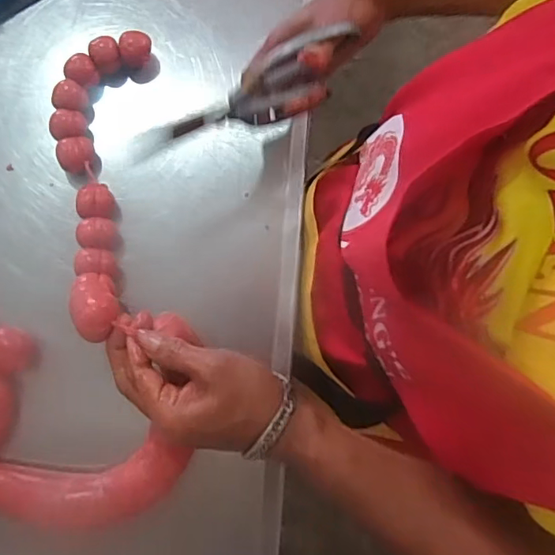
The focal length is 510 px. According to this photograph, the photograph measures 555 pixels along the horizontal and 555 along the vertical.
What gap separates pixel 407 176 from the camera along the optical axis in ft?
1.019

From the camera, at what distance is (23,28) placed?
19.13 inches

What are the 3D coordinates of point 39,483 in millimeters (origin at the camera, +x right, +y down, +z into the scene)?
(-202, 168, 442)

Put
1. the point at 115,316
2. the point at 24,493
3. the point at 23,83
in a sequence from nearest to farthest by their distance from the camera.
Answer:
1. the point at 115,316
2. the point at 24,493
3. the point at 23,83

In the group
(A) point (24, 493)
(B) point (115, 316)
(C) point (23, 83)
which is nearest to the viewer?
(B) point (115, 316)

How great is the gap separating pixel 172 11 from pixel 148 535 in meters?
0.525

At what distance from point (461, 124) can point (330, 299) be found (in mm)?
216

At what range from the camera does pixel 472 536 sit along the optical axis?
1.158 ft

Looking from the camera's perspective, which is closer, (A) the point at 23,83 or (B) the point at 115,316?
(B) the point at 115,316

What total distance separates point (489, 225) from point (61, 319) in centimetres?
39.0

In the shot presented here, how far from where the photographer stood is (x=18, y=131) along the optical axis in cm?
48.0

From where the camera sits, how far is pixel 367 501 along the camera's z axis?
351 millimetres

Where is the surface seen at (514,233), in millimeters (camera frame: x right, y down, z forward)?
(99, -23, 249)

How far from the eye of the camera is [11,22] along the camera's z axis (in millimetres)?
485

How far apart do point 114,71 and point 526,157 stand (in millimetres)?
401

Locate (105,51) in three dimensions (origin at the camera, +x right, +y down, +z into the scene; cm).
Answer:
(-17.6, -23.1, 47.0)

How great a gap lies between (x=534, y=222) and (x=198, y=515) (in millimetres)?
402

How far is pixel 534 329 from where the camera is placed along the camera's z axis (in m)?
0.226

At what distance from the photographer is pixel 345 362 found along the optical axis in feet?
1.526

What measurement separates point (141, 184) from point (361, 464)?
0.304 meters

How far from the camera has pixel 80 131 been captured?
465 millimetres

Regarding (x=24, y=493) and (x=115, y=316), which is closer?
(x=115, y=316)
